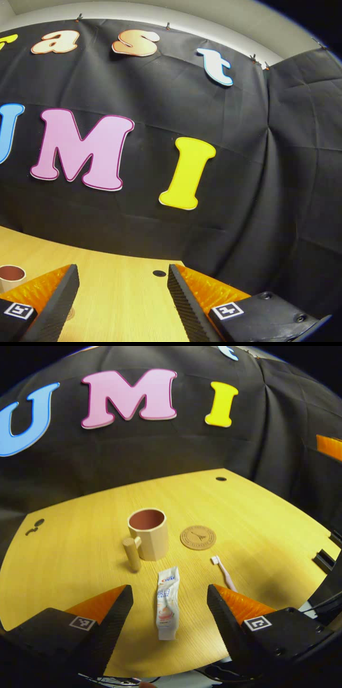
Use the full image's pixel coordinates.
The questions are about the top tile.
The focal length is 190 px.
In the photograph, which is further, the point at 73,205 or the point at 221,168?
the point at 221,168

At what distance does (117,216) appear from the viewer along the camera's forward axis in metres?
0.662

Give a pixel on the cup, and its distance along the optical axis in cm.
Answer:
[7,277], 21.4 cm

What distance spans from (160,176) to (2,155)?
65.4 cm

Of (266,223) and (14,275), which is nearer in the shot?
(14,275)

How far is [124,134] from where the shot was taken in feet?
2.094

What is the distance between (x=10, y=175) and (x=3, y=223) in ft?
0.936

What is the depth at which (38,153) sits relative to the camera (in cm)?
54.6

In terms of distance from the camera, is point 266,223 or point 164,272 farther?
point 266,223

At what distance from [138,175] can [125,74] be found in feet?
1.561

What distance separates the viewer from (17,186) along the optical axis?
0.529 metres

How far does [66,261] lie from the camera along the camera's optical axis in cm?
49.2

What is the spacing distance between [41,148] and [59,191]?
8.09 inches

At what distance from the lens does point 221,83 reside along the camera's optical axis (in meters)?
0.780

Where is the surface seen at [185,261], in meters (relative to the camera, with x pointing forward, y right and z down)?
(0.757, 0.094, 0.469)

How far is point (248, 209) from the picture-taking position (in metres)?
0.818

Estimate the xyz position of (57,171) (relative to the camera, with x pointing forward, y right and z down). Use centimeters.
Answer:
(57.6, -41.2, -0.9)

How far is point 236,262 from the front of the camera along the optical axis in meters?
0.728
